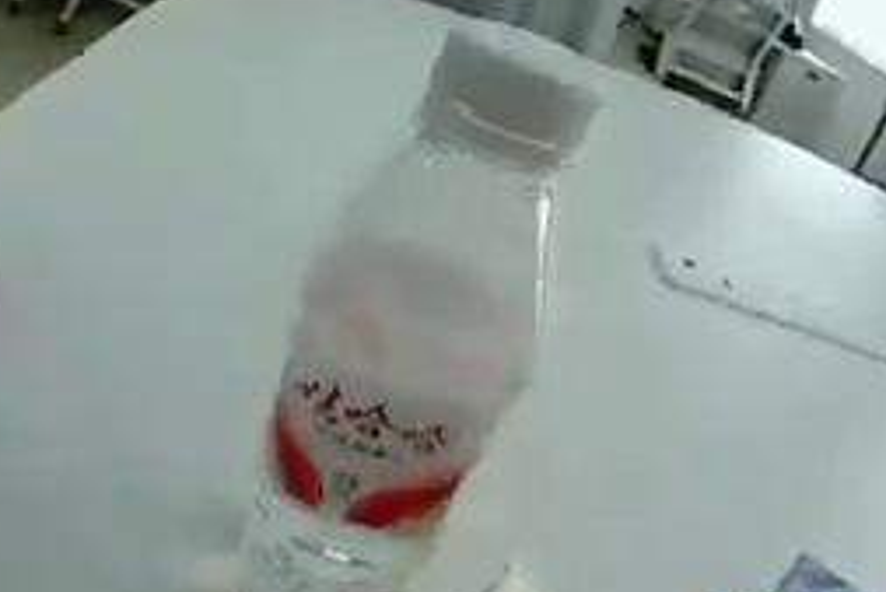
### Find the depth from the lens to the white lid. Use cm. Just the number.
12.3

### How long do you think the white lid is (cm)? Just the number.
2.9

